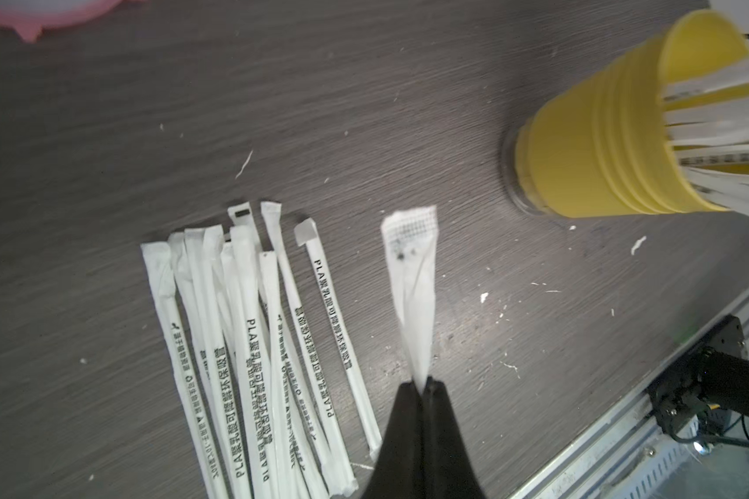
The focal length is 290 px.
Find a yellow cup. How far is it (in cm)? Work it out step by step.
Location: (593, 163)
Edge pixels: (600, 72), (688, 211)
Size in the image = √((688 − 600)² + (211 − 72)²) = 165 px
Physical size ≈ 10.4 cm
Depth = focal length × physical size / size in the image = 290 × 10.4 / 165 = 18.3 cm
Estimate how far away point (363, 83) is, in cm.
26.0
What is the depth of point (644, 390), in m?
0.375
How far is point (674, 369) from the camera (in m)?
0.381
